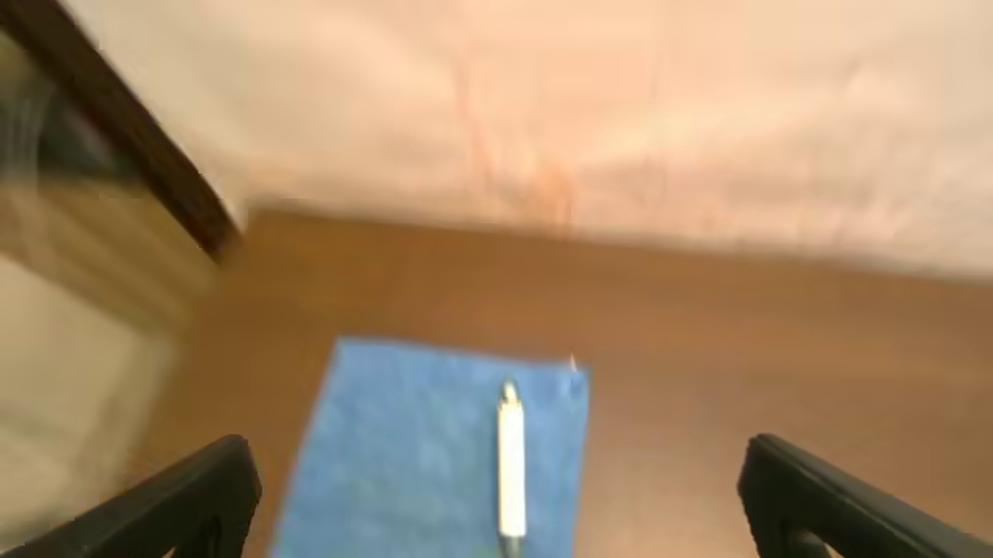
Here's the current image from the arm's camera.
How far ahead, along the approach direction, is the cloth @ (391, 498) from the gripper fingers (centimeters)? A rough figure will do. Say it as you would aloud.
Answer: twenty-six centimetres
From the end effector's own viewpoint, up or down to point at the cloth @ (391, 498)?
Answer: down
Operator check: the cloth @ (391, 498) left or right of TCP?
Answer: left
